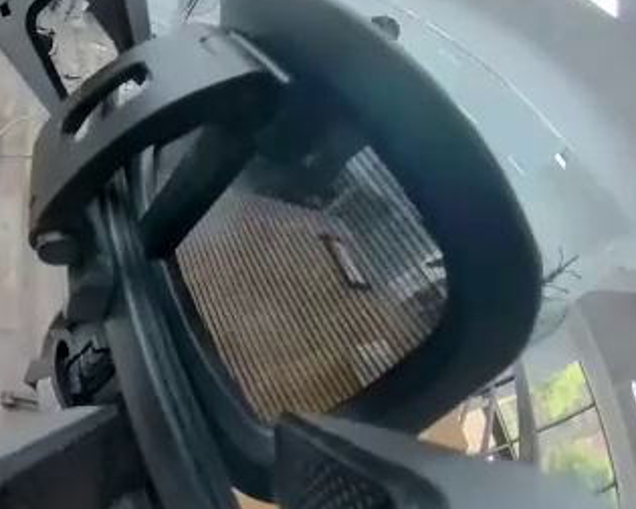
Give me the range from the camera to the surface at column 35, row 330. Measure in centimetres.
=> ~71.5 centimetres
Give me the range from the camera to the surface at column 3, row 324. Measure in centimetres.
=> ~62.6 centimetres
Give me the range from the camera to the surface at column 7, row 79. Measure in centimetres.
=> ~110.1 centimetres
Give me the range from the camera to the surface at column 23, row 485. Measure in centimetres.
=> ~3.2 centimetres
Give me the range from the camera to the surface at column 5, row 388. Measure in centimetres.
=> ~53.9 centimetres
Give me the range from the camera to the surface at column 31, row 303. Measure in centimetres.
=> ~74.5 centimetres
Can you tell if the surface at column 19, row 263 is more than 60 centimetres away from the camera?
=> yes
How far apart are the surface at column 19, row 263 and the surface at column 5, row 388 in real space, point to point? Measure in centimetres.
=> ~50.0 centimetres
